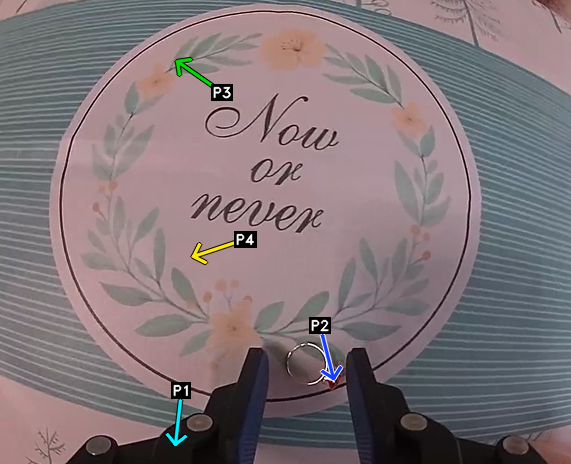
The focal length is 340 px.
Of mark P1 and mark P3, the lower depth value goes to mark P1.
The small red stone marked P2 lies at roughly 12.7 centimetres from the camera.
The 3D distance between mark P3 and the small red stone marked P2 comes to 16.7 centimetres.
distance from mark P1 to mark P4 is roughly 7.9 centimetres
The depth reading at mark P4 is 13.4 centimetres.
